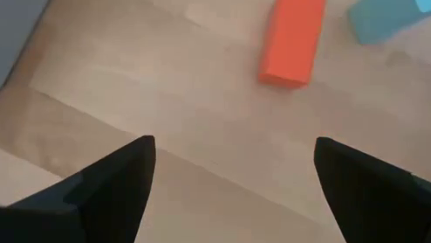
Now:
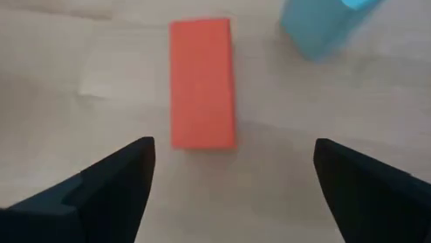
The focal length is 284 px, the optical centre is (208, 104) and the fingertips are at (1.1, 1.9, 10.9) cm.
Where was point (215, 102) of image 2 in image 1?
[300, 52]
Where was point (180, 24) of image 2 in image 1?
out of view
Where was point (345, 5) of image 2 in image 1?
[418, 9]
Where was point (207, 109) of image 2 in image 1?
[293, 55]
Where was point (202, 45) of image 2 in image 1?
[303, 9]
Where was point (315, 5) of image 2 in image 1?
[392, 3]
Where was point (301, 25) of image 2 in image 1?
[369, 15]
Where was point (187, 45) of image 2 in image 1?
[292, 6]
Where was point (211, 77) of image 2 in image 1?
[303, 33]
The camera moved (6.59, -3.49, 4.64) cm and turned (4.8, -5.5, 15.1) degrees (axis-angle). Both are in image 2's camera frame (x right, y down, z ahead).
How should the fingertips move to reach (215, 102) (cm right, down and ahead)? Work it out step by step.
In image 1: (300, 52)
Lens distortion: small
Corrected for the turn = (300, 52) rotated by (-4.8, 5.5, -15.1) degrees = (315, 49)
Parallax in x = 315 - 215 = 100 px
Pixels from centre = 315 - 208 = 107 px
Depth = (focal length * move right - pixels from centre * move ahead) / parallax = (284 * 6.59 - 107 * 4.64) / 100 = (1871.56 - 496.48) / 100 = 1375.08 / 100 = 13.8 cm
Right of the camera = (x - centre x) * depth / focal length = (215 - 208) * 13.8 / 284 = 0.3 cm
Down from the camera = (y - centre y) * depth / focal length = (102 - 104) * 13.8 / 284 = -0.1 cm
From the fingertips = (right, down, depth) - fingertips = (0.3, -0.1, 13.8) - (1.1, 1.9, 10.9) = (-0.8, -2.0, 2.9) cm
Between the fingers? no
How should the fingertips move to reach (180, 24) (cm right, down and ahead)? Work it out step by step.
In image 1: out of view, so can't triangulate
Depth ≈ 14.4 cm
Right of the camera = (x - centre x) * depth / focal length = (180 - 208) * 14.4 / 284 = -1.4 cm
Down from the camera = (y - centre y) * depth / focal length = (24 - 104) * 14.4 / 284 = -4.1 cm
From the fingertips = (right, down, depth) - fingertips = (-1.4, -4.1, 14.4) - (1.1, 1.9, 10.9) = (-2.5, -6.0, 3.5) cm
Between the fingers? no
